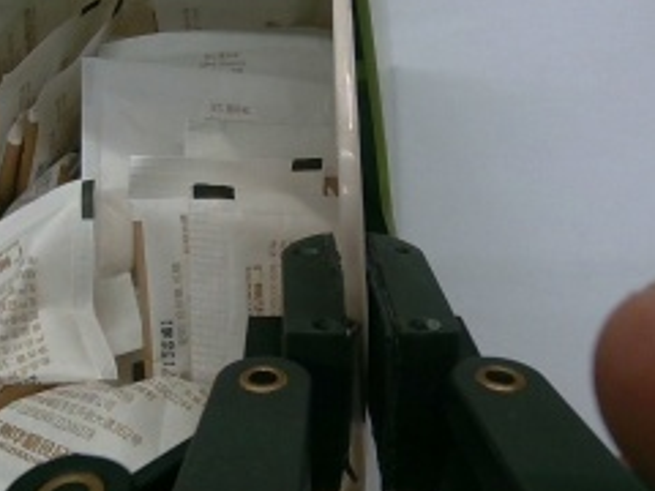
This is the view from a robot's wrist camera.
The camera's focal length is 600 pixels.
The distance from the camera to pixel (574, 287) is 181mm.
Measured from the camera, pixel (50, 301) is 121mm away.
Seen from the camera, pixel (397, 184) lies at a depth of 219mm.
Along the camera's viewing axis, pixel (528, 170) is 214mm out.
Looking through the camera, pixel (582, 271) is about 184mm away.
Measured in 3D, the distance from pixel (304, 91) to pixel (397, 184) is 83mm.
